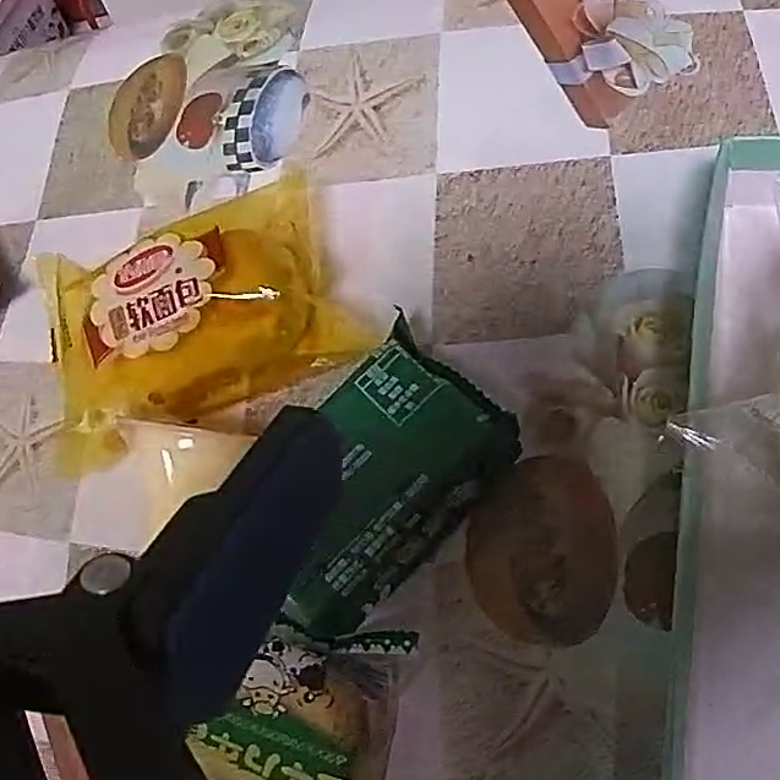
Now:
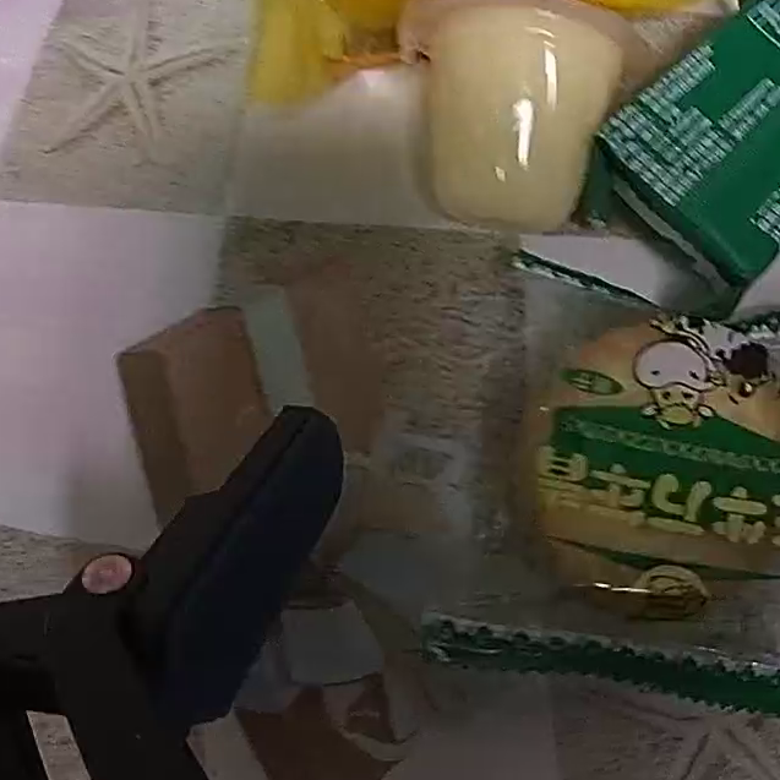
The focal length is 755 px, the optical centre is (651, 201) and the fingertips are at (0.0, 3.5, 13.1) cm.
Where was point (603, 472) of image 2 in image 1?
[216, 736]
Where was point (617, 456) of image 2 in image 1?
[225, 728]
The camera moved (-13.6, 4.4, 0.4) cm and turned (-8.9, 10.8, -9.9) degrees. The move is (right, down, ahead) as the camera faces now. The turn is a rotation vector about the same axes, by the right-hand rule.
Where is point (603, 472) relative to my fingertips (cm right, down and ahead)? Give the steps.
Match in image 1: (216, 736)
Lens distortion: too large to triangulate
Estimated depth ≈ 11.1 cm
Right of the camera ≈ -0.7 cm
Down from the camera ≈ 4.2 cm
From the fingertips = (right, down, depth) − fingertips = (-0.7, 4.2, 11.1) − (0.0, 3.5, 13.1) = (-0.7, 0.7, -2.0) cm
Would the fingertips close on that exact spot? yes
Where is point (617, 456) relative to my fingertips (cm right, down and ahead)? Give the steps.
Match in image 1: (225, 728)
Lens distortion: too large to triangulate
Estimated depth ≈ 11.3 cm
Right of the camera ≈ -0.5 cm
Down from the camera ≈ 4.0 cm
From the fingertips = (right, down, depth) − fingertips = (-0.5, 4.0, 11.3) − (0.0, 3.5, 13.1) = (-0.5, 0.5, -1.8) cm
Would the fingertips close on that exact spot? yes
